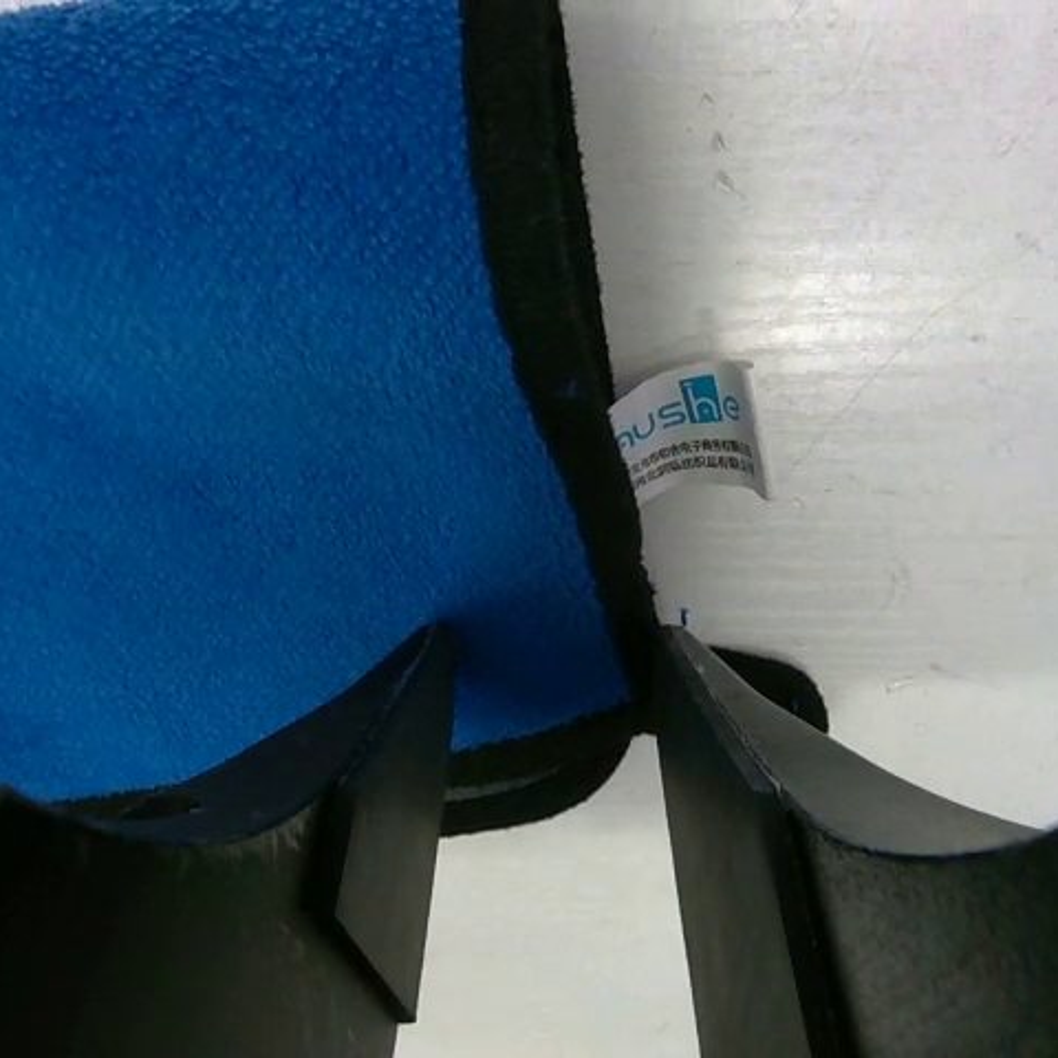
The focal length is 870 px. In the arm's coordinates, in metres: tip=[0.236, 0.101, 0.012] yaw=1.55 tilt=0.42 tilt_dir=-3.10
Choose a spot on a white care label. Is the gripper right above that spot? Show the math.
White care label: pixel (686, 428)
Spot straight below the gripper: (551, 647)
Offset right in the image: about 0.020 m
Offset up in the image: about 0.038 m
Image right, in the arm's axes = (cos(yaw), sin(yaw)) = (cos(1.55), sin(1.55)) = (0.021, 1.000)
Image up, in the arm's axes = (-sin(yaw), cos(yaw)) = (-1.000, 0.021)
Move = offset right * image right + offset up * image up = 0.020 * (0.021, 1.000) + 0.038 * (-1.000, 0.021) = (-0.038, 0.021) m
Goal = tip + move = (0.236, 0.101) + (-0.038, 0.021) = (0.198, 0.122) m
Distance to move = sqrt((-0.038)^2 + 0.021^2) = 0.043 m
Lined up (within 0.02 m)? 0.043 >= 0.02, so no
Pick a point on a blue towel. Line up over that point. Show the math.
Blue towel: pixel (197, 402)
Spot straight below the gripper: (551, 647)
Offset right in the image: about -0.051 m
Offset up in the image: about 0.045 m
Image right, in the arm's axes = (cos(yaw), sin(yaw)) = (cos(1.55), sin(1.55)) = (0.021, 1.000)
Image up, in the arm's axes = (-sin(yaw), cos(yaw)) = (-1.000, 0.021)
Move = offset right * image right + offset up * image up = -0.051 * (0.021, 1.000) + 0.045 * (-1.000, 0.021) = (-0.046, -0.050) m
Goal = tip + move = (0.236, 0.101) + (-0.046, -0.050) = (0.190, 0.051) m
Distance to move = sqrt((-0.046)^2 + (-0.050)^2) = 0.068 m
Lined up to begin with (within 0.02 m)? 0.068 >= 0.02, so no
